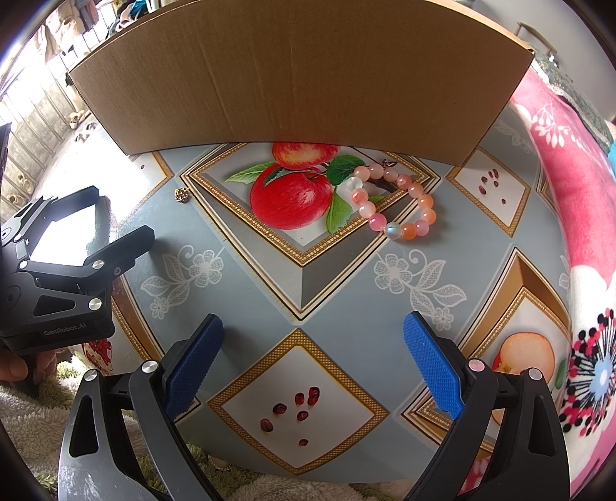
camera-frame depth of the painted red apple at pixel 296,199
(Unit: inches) 5
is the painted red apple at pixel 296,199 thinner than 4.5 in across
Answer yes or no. Yes
